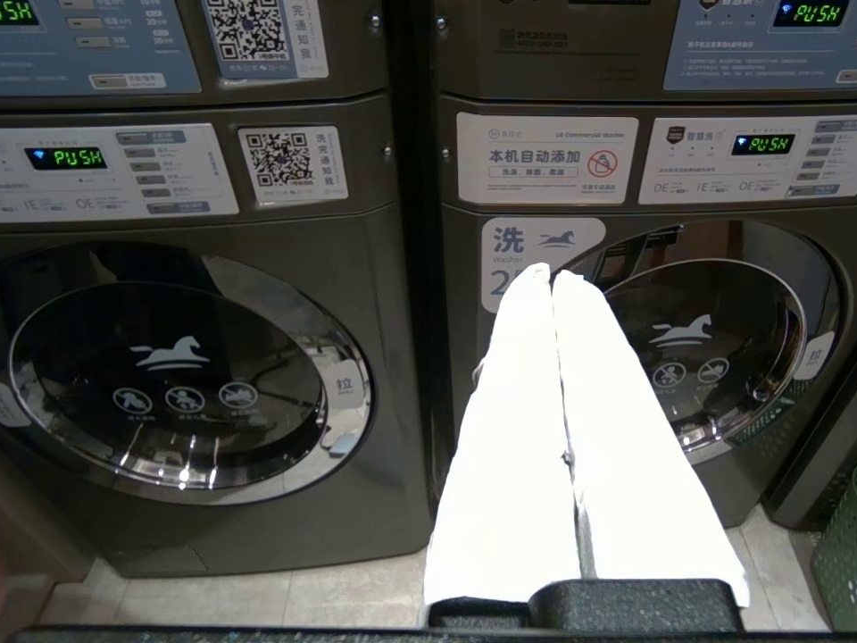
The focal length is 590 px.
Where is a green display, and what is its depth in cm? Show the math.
Location: (46, 157)
Edge pixels: (29, 158), (104, 158)
Size in the image = 104 − 29 = 75 px
Physical size ≈ 7.3 cm
Depth = focal length × physical size ÷ size in the image = 590 × 7.3 ÷ 75 = 57.4 cm
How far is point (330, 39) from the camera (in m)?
0.556
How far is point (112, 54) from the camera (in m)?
0.531
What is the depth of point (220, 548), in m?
1.179
